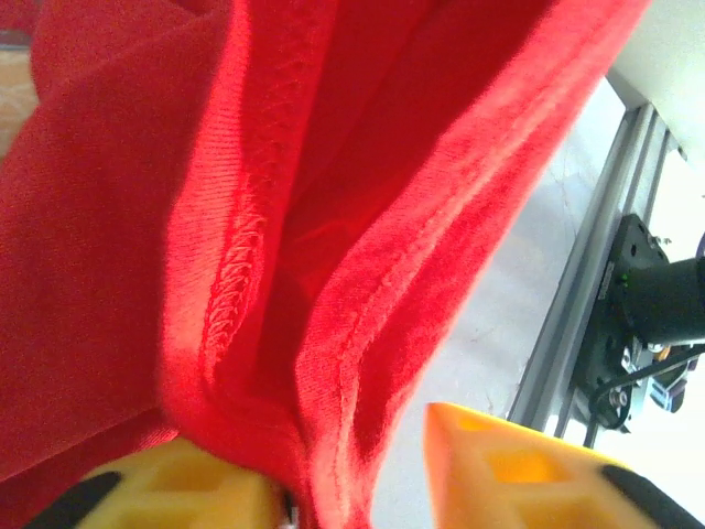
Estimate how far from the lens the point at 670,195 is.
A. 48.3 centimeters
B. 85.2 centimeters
A
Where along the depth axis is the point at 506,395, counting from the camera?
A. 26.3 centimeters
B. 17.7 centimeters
A
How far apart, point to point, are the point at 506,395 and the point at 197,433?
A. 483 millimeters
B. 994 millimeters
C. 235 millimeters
C
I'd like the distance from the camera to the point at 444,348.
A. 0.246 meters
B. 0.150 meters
A
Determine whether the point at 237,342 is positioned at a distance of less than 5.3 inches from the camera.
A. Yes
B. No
A
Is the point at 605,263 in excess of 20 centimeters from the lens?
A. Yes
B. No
A
